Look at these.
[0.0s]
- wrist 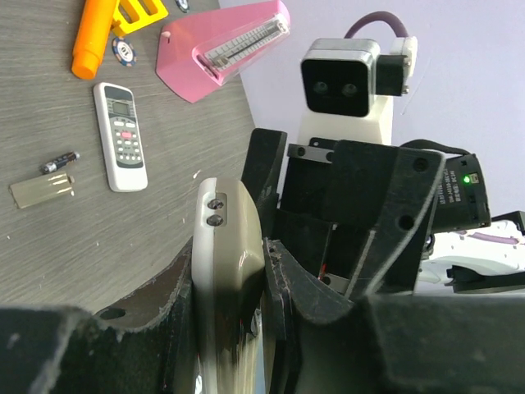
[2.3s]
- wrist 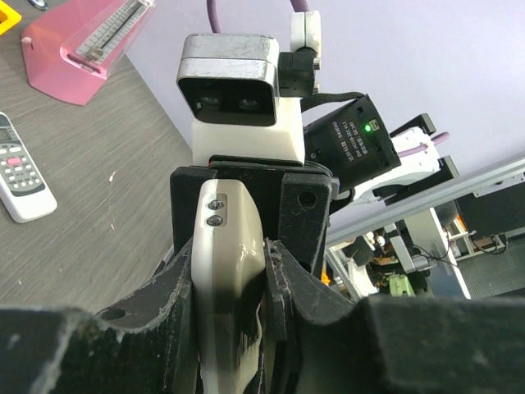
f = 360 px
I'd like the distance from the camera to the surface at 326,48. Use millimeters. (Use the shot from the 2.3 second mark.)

730mm.

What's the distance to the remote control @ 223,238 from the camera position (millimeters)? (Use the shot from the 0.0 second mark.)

103mm.

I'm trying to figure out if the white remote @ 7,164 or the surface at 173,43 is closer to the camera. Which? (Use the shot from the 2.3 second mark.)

The white remote @ 7,164.

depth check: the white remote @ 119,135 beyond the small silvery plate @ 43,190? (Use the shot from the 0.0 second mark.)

Yes.

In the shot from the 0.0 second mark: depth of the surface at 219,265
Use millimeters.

97mm.

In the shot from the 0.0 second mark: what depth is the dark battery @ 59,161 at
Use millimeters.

354mm.

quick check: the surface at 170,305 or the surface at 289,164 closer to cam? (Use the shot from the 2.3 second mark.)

The surface at 170,305.

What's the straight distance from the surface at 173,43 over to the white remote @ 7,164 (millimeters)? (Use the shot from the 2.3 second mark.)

483mm.

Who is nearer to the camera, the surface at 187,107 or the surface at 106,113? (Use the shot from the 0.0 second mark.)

The surface at 106,113.

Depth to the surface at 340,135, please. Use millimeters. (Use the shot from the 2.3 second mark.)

253mm.

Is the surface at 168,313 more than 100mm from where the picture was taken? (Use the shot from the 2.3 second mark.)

No.

